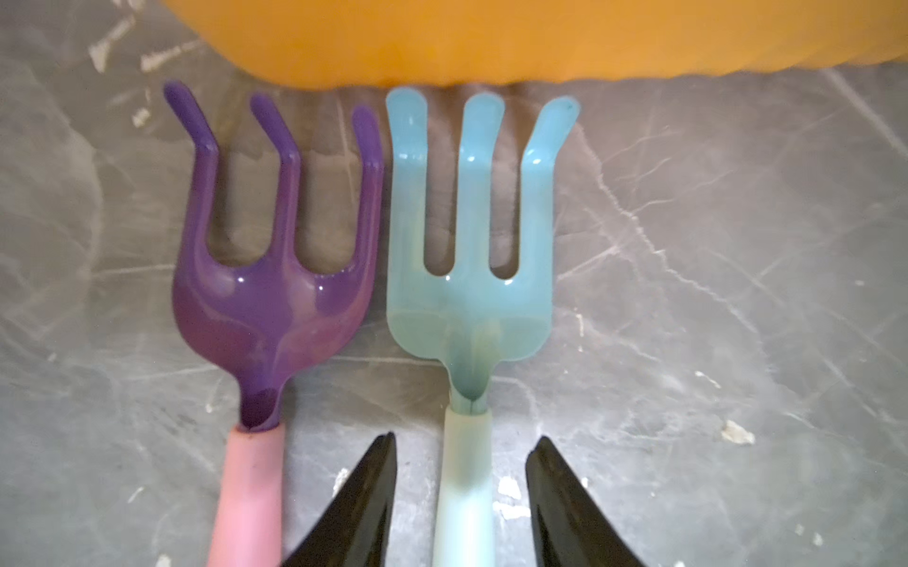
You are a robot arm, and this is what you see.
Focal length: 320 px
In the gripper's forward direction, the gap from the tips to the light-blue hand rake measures 4.1 cm.
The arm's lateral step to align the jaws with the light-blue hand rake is 0.7 cm to the right.
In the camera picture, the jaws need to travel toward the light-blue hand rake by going up.
